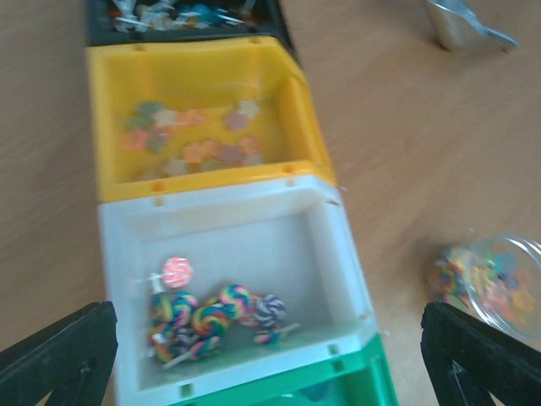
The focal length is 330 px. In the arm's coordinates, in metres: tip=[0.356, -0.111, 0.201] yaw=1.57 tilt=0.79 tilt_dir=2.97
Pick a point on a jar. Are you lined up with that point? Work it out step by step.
Jar: pixel (489, 278)
Where the gripper would land, going straight down: (231, 322)
Gap right in the image ≈ 0.211 m
Gap up in the image ≈ 0.034 m
Image right, in the arm's axes = (cos(yaw), sin(yaw)) = (cos(1.57), sin(1.57)) = (0.001, 1.000)
Image up, in the arm's axes = (-sin(yaw), cos(yaw)) = (-1.000, 0.001)
Move = gap right · image right + gap up · image up = 0.211 · (0.001, 1.000) + 0.034 · (-1.000, 0.001) = (-0.034, 0.211) m
Goal = tip + move = (0.356, -0.111) + (-0.034, 0.211) = (0.322, 0.100) m
Length of the move = √((-0.034)² + 0.211²) = 0.214 m
Lined up (within 0.02 m)? 0.214 ≥ 0.02, so no
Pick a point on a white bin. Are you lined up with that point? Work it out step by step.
White bin: pixel (275, 237)
Where the gripper would land, going straight down: (231, 322)
Gap right in the image ≈ 0.037 m
Gap up in the image ≈ 0.072 m
Image right, in the arm's axes = (cos(yaw), sin(yaw)) = (cos(1.57), sin(1.57)) = (0.001, 1.000)
Image up, in the arm's axes = (-sin(yaw), cos(yaw)) = (-1.000, 0.001)
Move = gap right · image right + gap up · image up = 0.037 · (0.001, 1.000) + 0.072 · (-1.000, 0.001) = (-0.072, 0.037) m
Goal = tip + move = (0.356, -0.111) + (-0.072, 0.037) = (0.284, -0.074) m
Length of the move = √((-0.072)² + 0.037²) = 0.081 m
Lined up (within 0.02 m)? 0.081 ≥ 0.02, so no
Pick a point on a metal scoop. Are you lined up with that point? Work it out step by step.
Metal scoop: pixel (461, 31)
Where the gripper would land, going straight down: (231, 322)
Gap right in the image ≈ 0.258 m
Gap up in the image ≈ 0.325 m
Image right, in the arm's axes = (cos(yaw), sin(yaw)) = (cos(1.57), sin(1.57)) = (0.001, 1.000)
Image up, in the arm's axes = (-sin(yaw), cos(yaw)) = (-1.000, 0.001)
Move = gap right · image right + gap up · image up = 0.258 · (0.001, 1.000) + 0.325 · (-1.000, 0.001) = (-0.325, 0.258) m
Goal = tip + move = (0.356, -0.111) + (-0.325, 0.258) = (0.031, 0.147) m
Length of the move = √((-0.325)² + 0.258²) = 0.415 m
Lined up (within 0.02 m)? 0.415 ≥ 0.02, so no
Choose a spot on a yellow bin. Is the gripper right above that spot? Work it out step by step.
Yellow bin: pixel (205, 78)
Where the gripper would land, going straight down: (231, 322)
Gap right in the image ≈ -0.032 m
Gap up in the image ≈ 0.196 m
Image right, in the arm's axes = (cos(yaw), sin(yaw)) = (cos(1.57), sin(1.57)) = (0.001, 1.000)
Image up, in the arm's axes = (-sin(yaw), cos(yaw)) = (-1.000, 0.001)
Move = gap right · image right + gap up · image up = -0.032 · (0.001, 1.000) + 0.196 · (-1.000, 0.001) = (-0.196, -0.032) m
Goal = tip + move = (0.356, -0.111) + (-0.196, -0.032) = (0.160, -0.143) m
Length of the move = √((-0.196)² + (-0.032)²) = 0.199 m
Lined up (within 0.02 m)? 0.199 ≥ 0.02, so no
